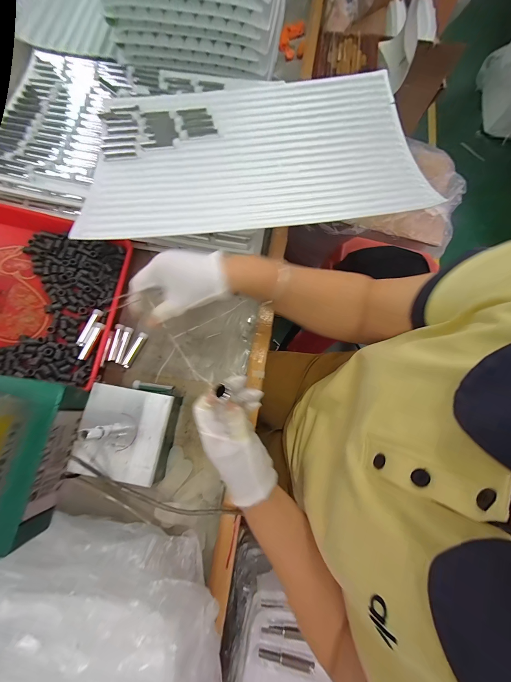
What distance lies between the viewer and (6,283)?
16.68 inches

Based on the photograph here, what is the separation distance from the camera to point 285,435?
0.485 m

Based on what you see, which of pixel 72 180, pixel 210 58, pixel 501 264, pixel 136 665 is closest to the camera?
pixel 501 264

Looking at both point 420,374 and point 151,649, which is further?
point 151,649

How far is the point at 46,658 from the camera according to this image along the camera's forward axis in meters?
0.245

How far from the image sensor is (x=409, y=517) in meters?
0.175

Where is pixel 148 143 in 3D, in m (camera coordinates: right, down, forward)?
(-0.177, -0.328, 0.424)

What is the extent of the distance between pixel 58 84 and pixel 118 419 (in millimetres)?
628

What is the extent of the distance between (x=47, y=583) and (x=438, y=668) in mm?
339

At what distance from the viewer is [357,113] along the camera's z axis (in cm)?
43.1

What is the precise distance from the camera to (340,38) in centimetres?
99.6

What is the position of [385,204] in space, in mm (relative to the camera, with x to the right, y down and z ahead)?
(175, -183, 344)

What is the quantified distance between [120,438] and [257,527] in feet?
0.712

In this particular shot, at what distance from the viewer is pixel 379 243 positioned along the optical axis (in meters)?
0.756

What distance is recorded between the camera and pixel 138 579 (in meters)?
0.247

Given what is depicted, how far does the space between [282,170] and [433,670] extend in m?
0.518

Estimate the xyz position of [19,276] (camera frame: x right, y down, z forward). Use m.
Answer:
(-0.399, -0.109, 0.432)

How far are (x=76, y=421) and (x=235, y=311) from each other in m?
0.304

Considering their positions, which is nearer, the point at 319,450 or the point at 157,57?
the point at 319,450

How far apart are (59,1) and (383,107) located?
0.927m

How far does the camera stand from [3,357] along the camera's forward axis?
1.292ft

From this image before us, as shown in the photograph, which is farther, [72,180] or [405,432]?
[72,180]

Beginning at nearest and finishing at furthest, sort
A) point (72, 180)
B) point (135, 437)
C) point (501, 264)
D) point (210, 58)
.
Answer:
point (501, 264) → point (135, 437) → point (72, 180) → point (210, 58)
